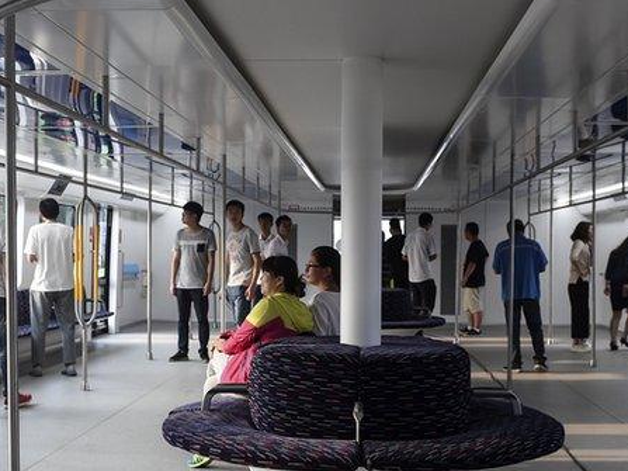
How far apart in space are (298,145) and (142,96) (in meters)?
4.34

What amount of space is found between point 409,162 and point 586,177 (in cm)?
468

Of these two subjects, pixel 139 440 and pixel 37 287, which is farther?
pixel 37 287

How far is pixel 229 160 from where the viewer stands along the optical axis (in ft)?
39.5

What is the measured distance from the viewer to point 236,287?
11173 mm

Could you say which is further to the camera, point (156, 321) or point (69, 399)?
point (156, 321)

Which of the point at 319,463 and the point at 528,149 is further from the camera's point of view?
the point at 528,149

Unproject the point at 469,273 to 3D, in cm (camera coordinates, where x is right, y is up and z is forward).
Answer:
(247, -61, 1359)

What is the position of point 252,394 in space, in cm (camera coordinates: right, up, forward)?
(-32, -82, 432)

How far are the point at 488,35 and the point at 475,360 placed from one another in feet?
22.1

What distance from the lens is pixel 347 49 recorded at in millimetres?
5685

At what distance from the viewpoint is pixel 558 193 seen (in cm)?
1987

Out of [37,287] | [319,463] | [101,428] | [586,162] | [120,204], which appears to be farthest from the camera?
[120,204]

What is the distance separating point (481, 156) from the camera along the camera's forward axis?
11.3 metres

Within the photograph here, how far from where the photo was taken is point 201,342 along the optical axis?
1089 cm

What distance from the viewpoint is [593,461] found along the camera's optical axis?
585 centimetres

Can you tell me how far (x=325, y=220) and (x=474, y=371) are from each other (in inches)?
408

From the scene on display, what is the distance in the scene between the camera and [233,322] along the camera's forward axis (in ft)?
53.6

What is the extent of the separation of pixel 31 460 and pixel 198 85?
299cm

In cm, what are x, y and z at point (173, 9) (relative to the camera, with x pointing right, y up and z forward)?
(-73, 116, 440)

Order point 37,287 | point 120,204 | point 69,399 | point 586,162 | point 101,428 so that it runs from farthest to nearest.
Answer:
point 120,204 → point 586,162 → point 37,287 → point 69,399 → point 101,428

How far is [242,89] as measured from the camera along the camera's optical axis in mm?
6504

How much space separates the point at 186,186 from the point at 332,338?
37.9 ft
